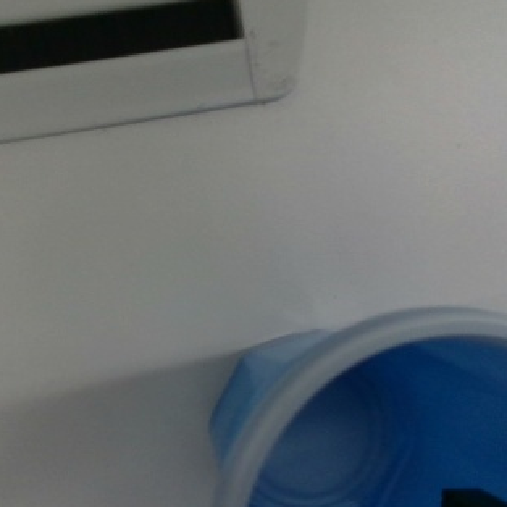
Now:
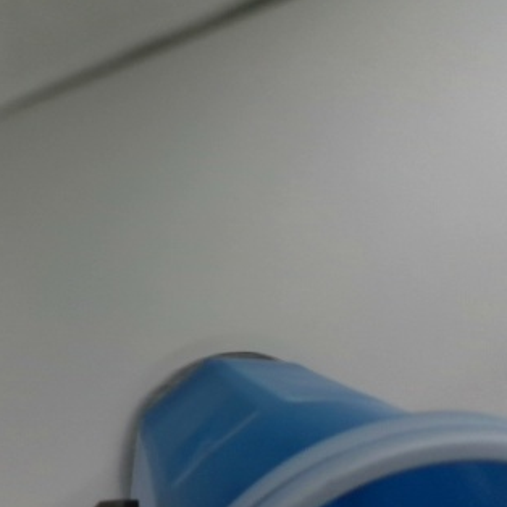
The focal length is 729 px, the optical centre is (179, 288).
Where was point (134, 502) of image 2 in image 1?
on the gripper
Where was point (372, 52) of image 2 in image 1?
out of view
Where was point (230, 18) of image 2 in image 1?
out of view
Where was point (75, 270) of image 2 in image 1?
out of view
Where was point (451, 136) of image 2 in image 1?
out of view
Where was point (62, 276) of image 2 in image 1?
out of view
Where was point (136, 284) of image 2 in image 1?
out of view
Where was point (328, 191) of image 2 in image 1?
out of view
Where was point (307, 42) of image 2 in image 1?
out of view
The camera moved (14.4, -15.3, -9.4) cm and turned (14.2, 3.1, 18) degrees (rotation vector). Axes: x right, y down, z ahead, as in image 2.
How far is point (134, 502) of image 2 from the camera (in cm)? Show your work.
Match in image 1: it moves with the camera, so can't triangulate
Depth by eye ~ 11.0 cm
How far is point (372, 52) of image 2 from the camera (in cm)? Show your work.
Match in image 1: out of view, so can't triangulate
Depth by eye ~ 28.6 cm
